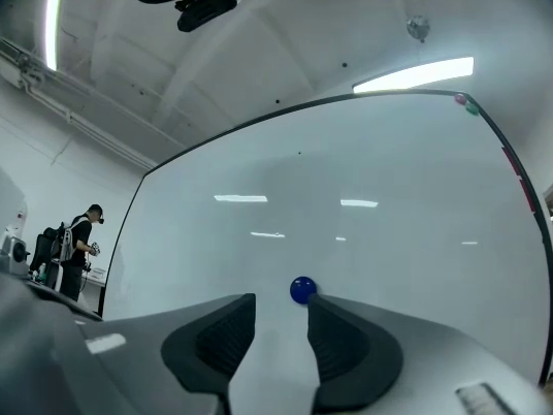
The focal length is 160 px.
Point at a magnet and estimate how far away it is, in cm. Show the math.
Location: (303, 289)
Endpoints: (294, 299), (311, 278)
Apparent size = √((311 - 294)² + (299 - 278)²) = 27 px
Real size ≈ 2.9 cm
Depth = focal length × real size / apparent size = 160 × 2.9 / 27 = 17.2 cm
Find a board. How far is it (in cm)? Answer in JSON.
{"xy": [361, 231], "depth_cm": 16.2}
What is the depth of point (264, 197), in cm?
23.7
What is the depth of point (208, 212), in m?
0.28
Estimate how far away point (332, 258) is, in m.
0.16
